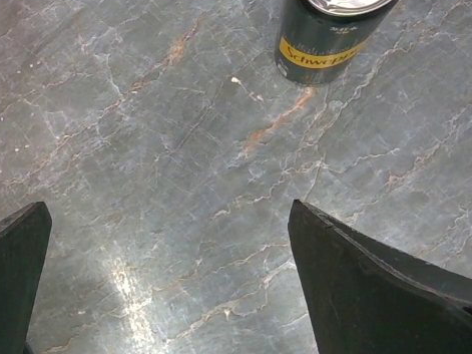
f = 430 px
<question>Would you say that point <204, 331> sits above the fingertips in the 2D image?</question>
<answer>no</answer>
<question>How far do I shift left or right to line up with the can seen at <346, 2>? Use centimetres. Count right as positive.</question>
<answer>8.3</answer>
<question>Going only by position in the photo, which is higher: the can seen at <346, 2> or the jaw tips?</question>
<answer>the can seen at <346, 2></answer>
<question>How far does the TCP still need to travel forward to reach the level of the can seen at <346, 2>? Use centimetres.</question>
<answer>10.2</answer>
